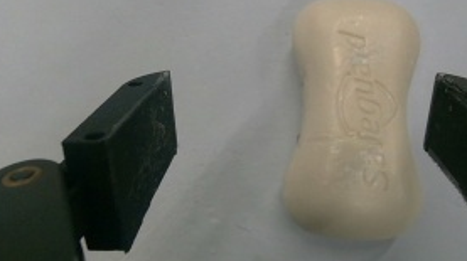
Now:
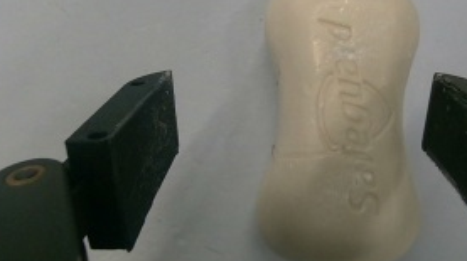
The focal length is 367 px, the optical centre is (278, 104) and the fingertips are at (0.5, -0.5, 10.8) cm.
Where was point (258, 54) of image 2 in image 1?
[285, 62]
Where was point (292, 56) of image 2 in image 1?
[316, 60]
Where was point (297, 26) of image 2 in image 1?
[321, 36]
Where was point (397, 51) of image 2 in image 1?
[402, 58]
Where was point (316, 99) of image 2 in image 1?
[336, 94]
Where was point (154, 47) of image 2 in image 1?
[195, 54]
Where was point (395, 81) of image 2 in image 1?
[400, 82]
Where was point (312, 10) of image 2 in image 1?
[333, 24]
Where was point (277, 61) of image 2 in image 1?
[303, 65]
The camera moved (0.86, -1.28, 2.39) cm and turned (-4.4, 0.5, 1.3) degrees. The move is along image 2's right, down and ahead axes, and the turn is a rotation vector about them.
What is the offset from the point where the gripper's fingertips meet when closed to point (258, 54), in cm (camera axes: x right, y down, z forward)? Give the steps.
Match in image 1: (285, 62)
Lens distortion: small
Without the rotation = (285, 62) rotated by (4.4, -0.5, -1.3) degrees = (281, 33)
Shift in x = 281 - 258 = 23 px
Pixels from centre = 281 - 278 = 3 px
Depth = (focal length × move right - pixels from centre × move ahead) / shift = (367 × 0.86 - 3 × 2.39) / 23 = (315.62 - 7.17) / 23 = 308.45 / 23 = 13.4 cm
Right of the camera = (x - centre x) × depth / focal length = (258 - 278) × 13.4 / 367 = -0.7 cm
Down from the camera = (y - centre y) × depth / focal length = (54 - 104) × 13.4 / 367 = -1.8 cm
From the fingertips = (right, down, depth) - fingertips = (-0.7, -1.8, 13.4) - (0.5, -0.5, 10.8) = (-1.2, -1.3, 2.6) cm
Between the fingers? no
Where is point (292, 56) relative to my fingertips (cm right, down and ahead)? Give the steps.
Match in image 1: (316, 60)
Lens distortion: small
Without the rotation = (316, 60) rotated by (4.4, -0.5, -1.3) degrees = (312, 30)
Shift in y = 30 - 56 = -26 px
Pixels from centre = 30 - 104 = -74 px
Depth = (focal length × move down - pixels from centre × move ahead) / shift = (367 × (-1.28) - (-74) × 2.39) / (-26) = (-469.76 - (-176.86)) / (-26) = -292.9 / (-26) = 11.3 cm
Right of the camera = (x - centre x) × depth / focal length = (292 - 278) × 11.3 / 367 = 0.4 cm
Down from the camera = (y - centre y) × depth / focal length = (56 - 104) × 11.3 / 367 = -1.5 cm
From the fingertips = (right, down, depth) - fingertips = (0.4, -1.5, 11.3) - (0.5, -0.5, 10.8) = (-0.1, -1.0, 0.5) cm
Between the fingers? maybe
